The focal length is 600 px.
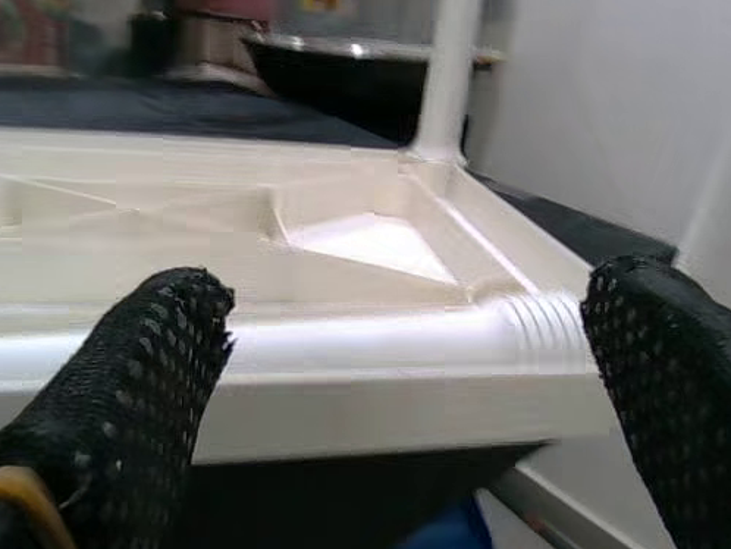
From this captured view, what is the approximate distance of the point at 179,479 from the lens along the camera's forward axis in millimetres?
80

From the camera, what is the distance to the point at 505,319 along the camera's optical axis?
0.219m

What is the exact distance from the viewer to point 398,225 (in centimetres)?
42.0

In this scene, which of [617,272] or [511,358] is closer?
[617,272]

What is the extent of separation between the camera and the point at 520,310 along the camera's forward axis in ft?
0.733

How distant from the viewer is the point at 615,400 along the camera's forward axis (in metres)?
0.092

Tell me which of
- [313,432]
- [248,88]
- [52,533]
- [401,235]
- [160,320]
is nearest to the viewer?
[52,533]

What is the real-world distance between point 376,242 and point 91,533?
32.3cm

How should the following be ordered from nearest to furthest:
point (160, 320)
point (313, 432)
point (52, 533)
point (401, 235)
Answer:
point (52, 533), point (160, 320), point (313, 432), point (401, 235)

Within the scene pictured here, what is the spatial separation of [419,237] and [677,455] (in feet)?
1.066

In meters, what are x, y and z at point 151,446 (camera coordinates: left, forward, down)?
(0.025, 0.071, 0.020)

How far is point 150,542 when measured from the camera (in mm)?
70

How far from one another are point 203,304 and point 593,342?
6.3cm

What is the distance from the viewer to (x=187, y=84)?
0.922 metres

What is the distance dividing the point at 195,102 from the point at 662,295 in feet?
2.704

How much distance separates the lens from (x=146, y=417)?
70 millimetres

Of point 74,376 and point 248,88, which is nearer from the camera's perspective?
point 74,376

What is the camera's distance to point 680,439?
0.246 feet

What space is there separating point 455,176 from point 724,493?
39.7 cm

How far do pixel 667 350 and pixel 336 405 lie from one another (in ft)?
0.418

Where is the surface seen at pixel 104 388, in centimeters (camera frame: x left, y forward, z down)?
(2.8, 6.5, 1.2)

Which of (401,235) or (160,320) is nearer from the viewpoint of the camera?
(160,320)

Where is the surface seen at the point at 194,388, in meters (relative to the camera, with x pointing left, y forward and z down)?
(0.025, 0.087, 0.017)
